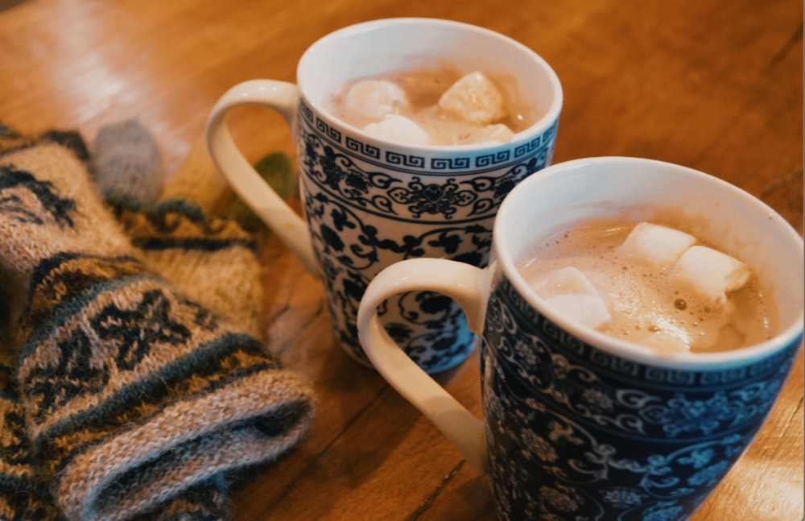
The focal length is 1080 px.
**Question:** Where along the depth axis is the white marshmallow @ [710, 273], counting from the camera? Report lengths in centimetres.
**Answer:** I'd say 31.2 cm.

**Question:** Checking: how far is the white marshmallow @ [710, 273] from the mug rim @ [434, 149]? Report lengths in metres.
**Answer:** Around 0.089 m.

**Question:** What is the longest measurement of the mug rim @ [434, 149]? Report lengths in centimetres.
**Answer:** That's around 8.7 cm.

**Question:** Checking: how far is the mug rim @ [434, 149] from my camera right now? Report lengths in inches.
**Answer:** The depth is 12.8 in.

